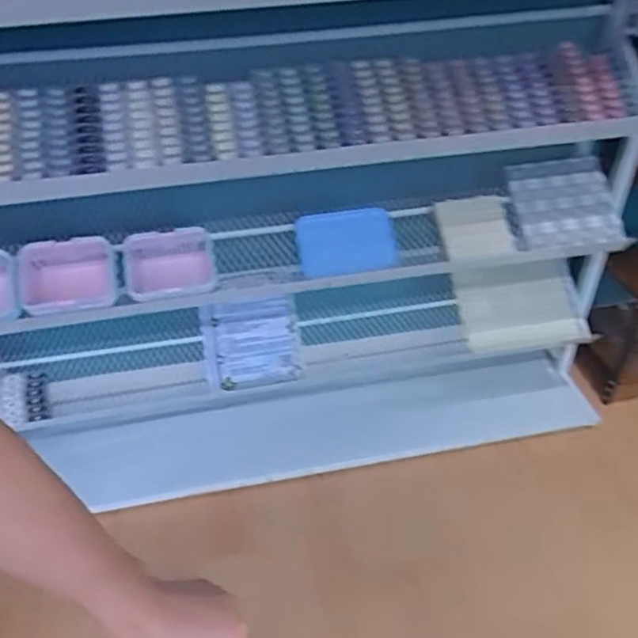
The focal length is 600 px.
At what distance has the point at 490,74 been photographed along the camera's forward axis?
1059 mm

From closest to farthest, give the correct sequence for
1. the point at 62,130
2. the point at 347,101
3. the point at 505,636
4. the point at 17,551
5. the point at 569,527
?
the point at 17,551 < the point at 62,130 < the point at 347,101 < the point at 505,636 < the point at 569,527

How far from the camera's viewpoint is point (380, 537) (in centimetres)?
134.0

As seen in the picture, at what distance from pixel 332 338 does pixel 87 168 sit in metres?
0.885

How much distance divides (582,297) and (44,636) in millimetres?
1369

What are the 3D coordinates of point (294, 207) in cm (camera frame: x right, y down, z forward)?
(-5.0, -22.8, 122.6)

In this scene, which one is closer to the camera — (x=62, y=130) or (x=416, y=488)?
(x=62, y=130)

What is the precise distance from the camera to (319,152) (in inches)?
40.04

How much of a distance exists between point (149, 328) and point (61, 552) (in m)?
0.968

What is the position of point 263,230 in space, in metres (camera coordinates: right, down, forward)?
(-0.115, -0.181, 1.227)

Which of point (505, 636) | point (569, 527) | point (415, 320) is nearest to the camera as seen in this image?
point (505, 636)

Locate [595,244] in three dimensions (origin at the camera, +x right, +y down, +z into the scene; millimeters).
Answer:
(619, -165, 1335)

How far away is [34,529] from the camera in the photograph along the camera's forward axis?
0.382 m

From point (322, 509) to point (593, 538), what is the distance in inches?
23.69

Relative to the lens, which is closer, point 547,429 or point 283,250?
point 283,250

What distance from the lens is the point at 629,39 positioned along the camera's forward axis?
1060mm

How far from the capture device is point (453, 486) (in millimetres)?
1409

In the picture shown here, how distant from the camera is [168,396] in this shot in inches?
61.87

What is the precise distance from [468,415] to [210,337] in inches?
28.68

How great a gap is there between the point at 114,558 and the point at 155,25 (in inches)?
29.40

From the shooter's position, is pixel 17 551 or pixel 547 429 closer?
pixel 17 551

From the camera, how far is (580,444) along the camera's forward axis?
1.526m

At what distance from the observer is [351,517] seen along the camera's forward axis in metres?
1.374
